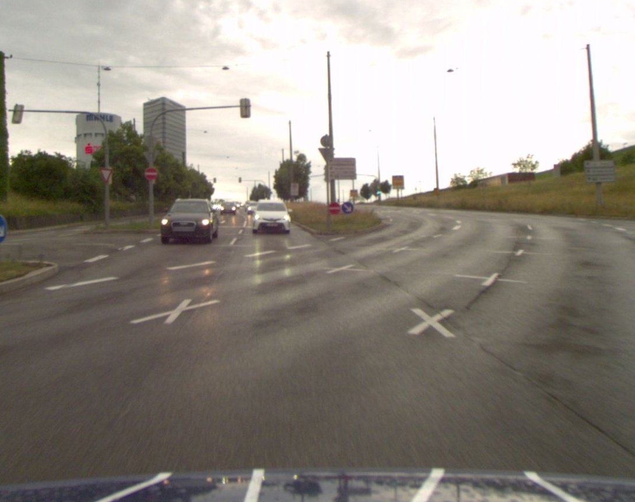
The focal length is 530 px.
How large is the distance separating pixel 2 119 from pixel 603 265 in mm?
34351

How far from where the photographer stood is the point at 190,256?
1521 cm

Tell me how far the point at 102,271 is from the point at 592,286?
34.2 feet

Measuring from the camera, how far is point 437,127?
7132 centimetres

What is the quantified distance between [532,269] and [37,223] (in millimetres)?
30299

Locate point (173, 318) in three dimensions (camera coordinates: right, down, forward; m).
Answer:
(-2.13, 0.96, 7.55)

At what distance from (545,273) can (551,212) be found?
31.9 meters

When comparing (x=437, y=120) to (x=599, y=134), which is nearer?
(x=599, y=134)

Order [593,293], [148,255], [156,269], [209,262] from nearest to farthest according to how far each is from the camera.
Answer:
[593,293] → [156,269] → [209,262] → [148,255]

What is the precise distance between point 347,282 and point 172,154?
2620 inches

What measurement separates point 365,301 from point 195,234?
32.2 ft

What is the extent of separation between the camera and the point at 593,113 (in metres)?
38.5

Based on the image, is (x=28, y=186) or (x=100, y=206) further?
(x=100, y=206)

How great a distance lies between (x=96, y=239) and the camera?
20.1m

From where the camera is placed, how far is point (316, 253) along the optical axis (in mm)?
18057

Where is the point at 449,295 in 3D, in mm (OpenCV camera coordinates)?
(2299, 770, 10073)

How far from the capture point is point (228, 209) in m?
57.3

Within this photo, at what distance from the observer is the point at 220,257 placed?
591 inches

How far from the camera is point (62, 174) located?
127ft

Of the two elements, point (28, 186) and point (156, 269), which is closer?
point (156, 269)

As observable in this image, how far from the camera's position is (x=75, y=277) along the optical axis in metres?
11.2

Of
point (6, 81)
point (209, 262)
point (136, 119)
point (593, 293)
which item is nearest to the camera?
point (593, 293)

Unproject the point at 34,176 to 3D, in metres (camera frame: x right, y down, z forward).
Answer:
(-21.54, -5.53, 37.56)
